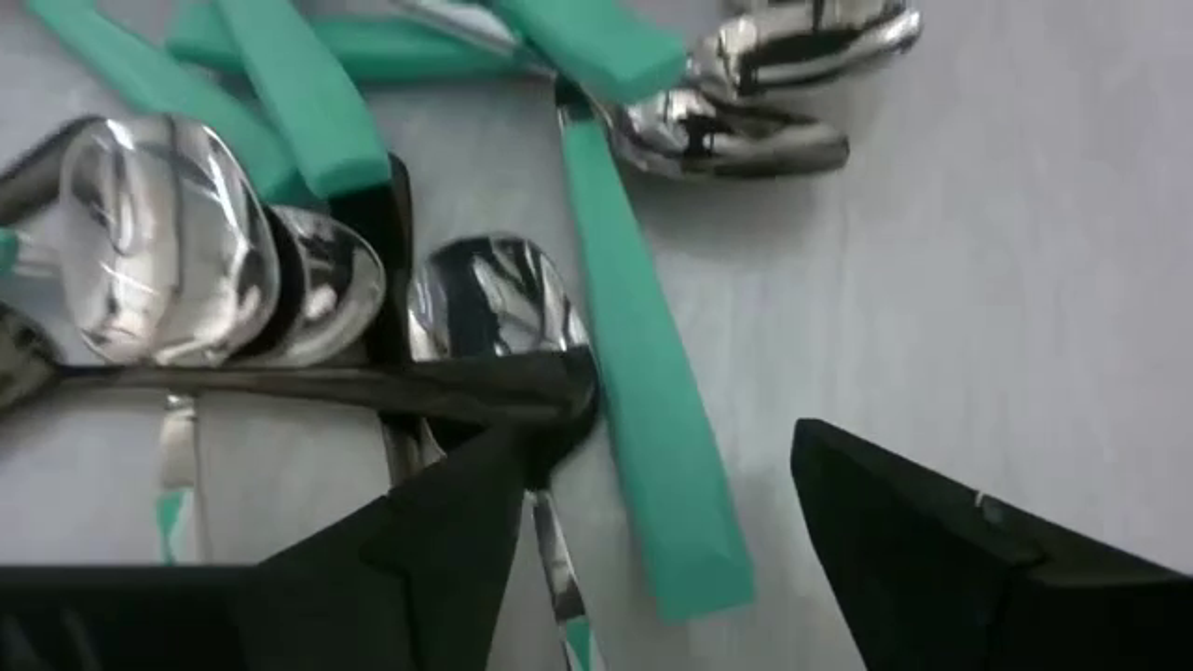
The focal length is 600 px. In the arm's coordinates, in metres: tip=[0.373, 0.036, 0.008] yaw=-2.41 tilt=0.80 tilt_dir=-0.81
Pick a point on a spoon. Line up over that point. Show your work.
Spoon: pixel (491, 306)
Where the gripper would land: (655, 449)
Error right in the image: about -0.033 m
Error up in the image: about 0.029 m
Image right, in the arm's axes = (cos(yaw), sin(yaw)) = (cos(-2.41), sin(-2.41)) = (-0.744, -0.668)
Image up, in the arm's axes = (-sin(yaw), cos(yaw)) = (0.668, -0.744)
Move = error right * image right + error up * image up = -0.033 * (-0.744, -0.668) + 0.029 * (0.668, -0.744) = (0.044, 0.000) m
Target = tip + move = (0.373, 0.036) + (0.044, 0.000) = (0.417, 0.036) m
Distance to move = sqrt(0.044^2 + 0.000^2) = 0.044 m
Lined up before the move (within 0.02 m)? 0.044 >= 0.02, so no
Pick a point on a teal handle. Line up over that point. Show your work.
Teal handle: pixel (304, 86)
Where the gripper would land: (655, 449)
Error right in the image: about -0.078 m
Error up in the image: about 0.081 m
Image right, in the arm's axes = (cos(yaw), sin(yaw)) = (cos(-2.41), sin(-2.41)) = (-0.744, -0.668)
Image up, in the arm's axes = (-sin(yaw), cos(yaw)) = (0.668, -0.744)
Move = error right * image right + error up * image up = -0.078 * (-0.744, -0.668) + 0.081 * (0.668, -0.744) = (0.112, -0.008) m
Target = tip + move = (0.373, 0.036) + (0.112, -0.008) = (0.485, 0.028) m
Distance to move = sqrt(0.112^2 + (-0.008)^2) = 0.112 m
Lined up before the move (within 0.02 m)? 0.112 >= 0.02, so no
